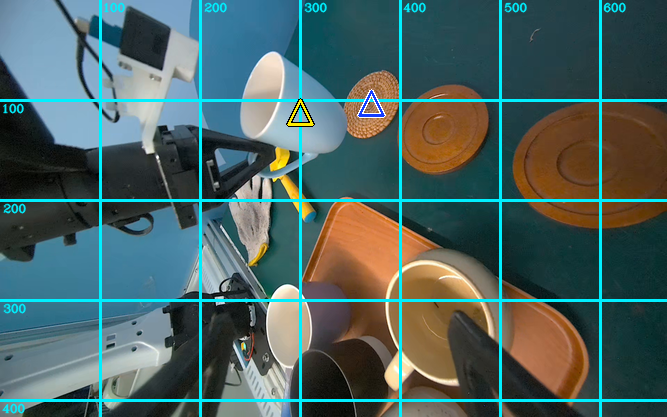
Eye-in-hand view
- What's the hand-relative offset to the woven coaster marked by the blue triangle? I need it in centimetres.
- right: 6.4 cm, then up: 3.6 cm, then forward: 33.9 cm
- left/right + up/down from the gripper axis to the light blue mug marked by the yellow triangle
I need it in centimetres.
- left: 3.0 cm, then up: 5.1 cm
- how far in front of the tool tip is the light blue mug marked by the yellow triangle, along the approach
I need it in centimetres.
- 16.8 cm
